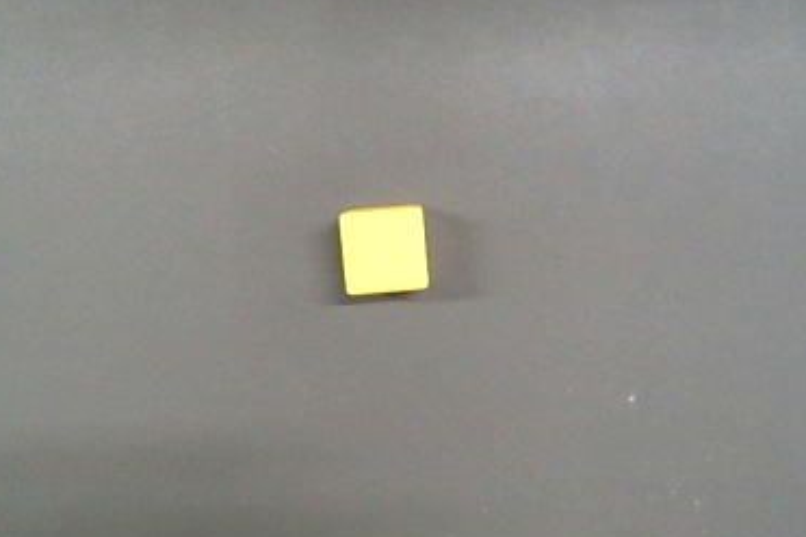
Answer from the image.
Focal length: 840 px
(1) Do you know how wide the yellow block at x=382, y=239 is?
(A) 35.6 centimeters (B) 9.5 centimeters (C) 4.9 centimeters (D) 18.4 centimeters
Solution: (C) 4.9 centimeters
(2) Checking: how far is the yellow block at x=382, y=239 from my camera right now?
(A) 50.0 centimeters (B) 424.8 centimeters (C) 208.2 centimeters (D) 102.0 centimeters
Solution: (A) 50.0 centimeters
